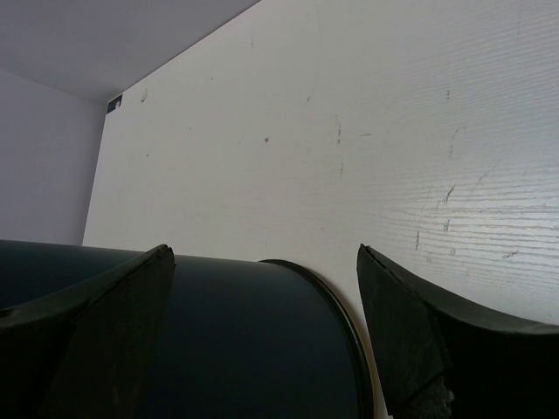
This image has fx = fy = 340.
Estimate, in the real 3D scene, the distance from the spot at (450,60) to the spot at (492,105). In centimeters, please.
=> approx 5.6 centimeters
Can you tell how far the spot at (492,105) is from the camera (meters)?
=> Approximately 0.247 meters.
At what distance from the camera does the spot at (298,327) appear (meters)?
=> I'd estimate 0.252 meters.
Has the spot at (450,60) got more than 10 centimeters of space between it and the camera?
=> yes
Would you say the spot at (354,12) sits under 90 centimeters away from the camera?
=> yes
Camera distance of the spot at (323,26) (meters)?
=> I'd say 0.387 meters.
